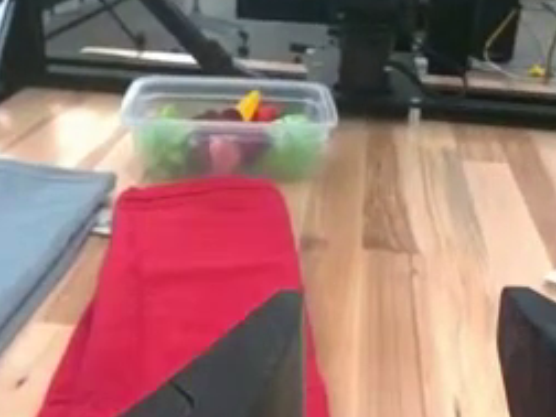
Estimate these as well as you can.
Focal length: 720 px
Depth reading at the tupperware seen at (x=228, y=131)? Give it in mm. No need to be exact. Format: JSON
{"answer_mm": 552}

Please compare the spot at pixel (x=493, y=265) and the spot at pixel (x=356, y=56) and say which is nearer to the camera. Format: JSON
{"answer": "spot at pixel (x=493, y=265)"}

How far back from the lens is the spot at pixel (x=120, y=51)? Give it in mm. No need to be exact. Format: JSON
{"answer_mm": 861}

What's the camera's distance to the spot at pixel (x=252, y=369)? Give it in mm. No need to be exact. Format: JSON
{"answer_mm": 78}

